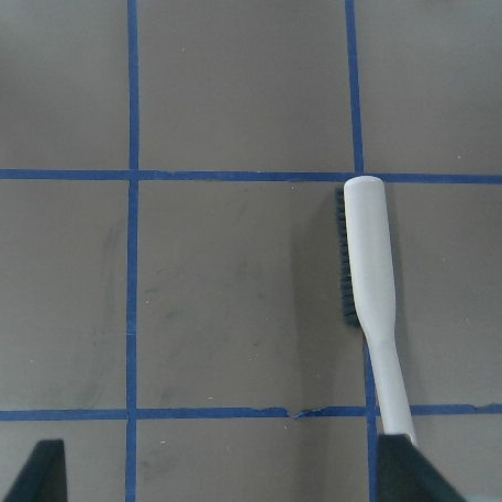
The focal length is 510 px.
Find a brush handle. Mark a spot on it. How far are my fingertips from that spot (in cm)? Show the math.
Where the fingertips would meet: at (218, 451), depth ≈ 16.0 cm
Brush handle: at (365, 192), depth ≈ 47.9 cm
Ahead = object depth − fingertip depth = 47.9 − 16.0 = 31.9 cm
Right of the fingertips ≈ 16.0 cm
Down from the fingertips ≈ -12.4 cm
Total distance = √(ahead² + right² + down²) = √(31.9² + 16.0² + (-12.4)²) = 37.8 cm
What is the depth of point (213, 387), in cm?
50.5
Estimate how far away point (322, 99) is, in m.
0.54
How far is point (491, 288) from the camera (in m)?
0.53
